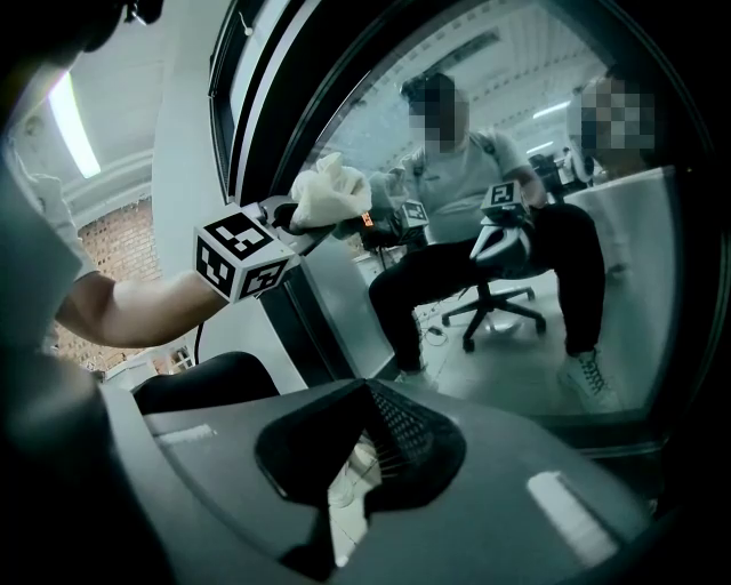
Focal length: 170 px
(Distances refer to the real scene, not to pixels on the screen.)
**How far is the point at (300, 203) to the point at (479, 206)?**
Somewhere around 59.8 cm.

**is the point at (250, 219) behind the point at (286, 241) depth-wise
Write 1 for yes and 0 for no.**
0

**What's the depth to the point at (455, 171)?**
Close to 52.8 cm.

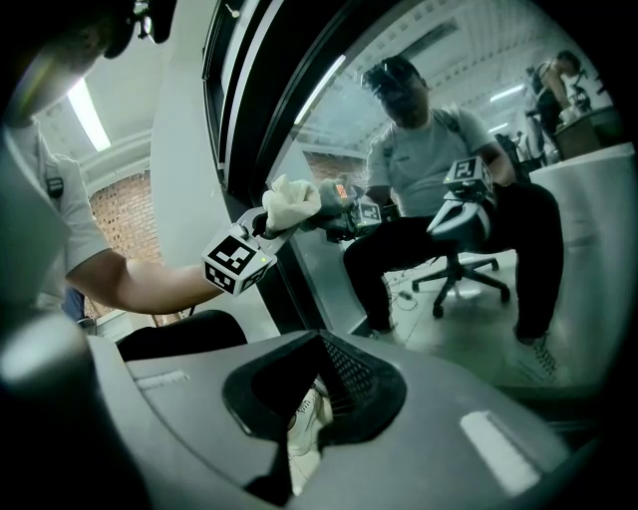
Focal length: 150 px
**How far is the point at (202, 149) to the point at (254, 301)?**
Somewhere around 71.0 cm.

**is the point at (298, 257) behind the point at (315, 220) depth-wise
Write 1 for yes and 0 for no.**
1

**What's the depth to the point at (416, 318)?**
Close to 69.2 cm.

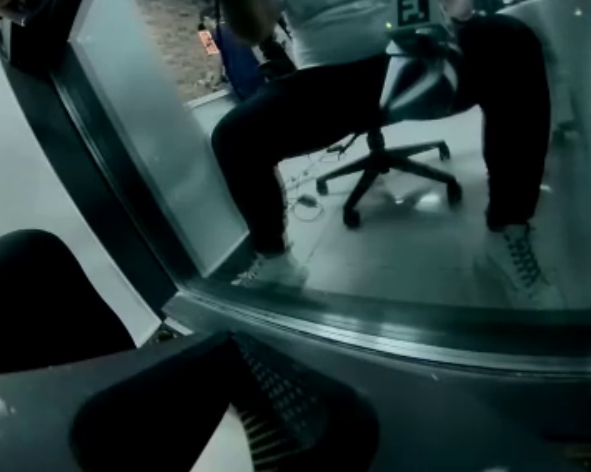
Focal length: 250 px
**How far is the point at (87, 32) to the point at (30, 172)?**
Somewhere around 40.6 cm.

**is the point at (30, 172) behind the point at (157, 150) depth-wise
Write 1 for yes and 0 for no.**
0

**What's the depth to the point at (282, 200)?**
Close to 78.4 cm.

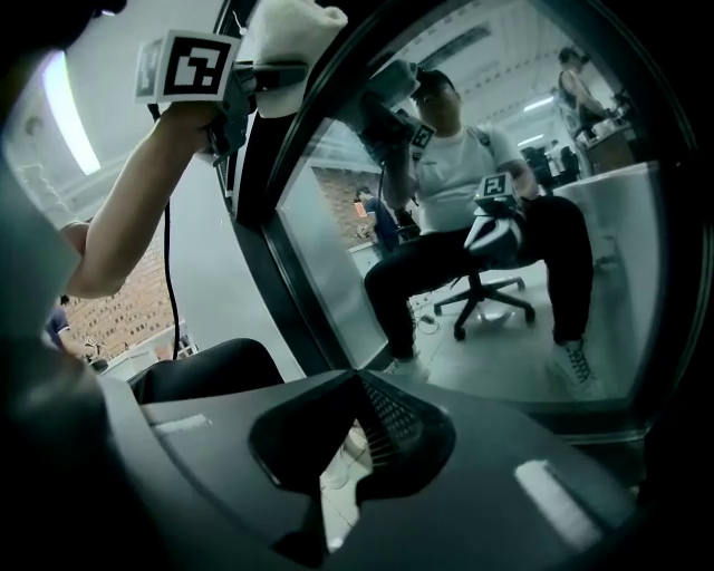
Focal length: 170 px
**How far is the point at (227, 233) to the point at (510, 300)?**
Somewhere around 128.3 cm.

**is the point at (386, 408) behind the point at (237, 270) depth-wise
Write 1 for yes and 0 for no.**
0

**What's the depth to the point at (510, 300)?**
Close to 67.1 cm.

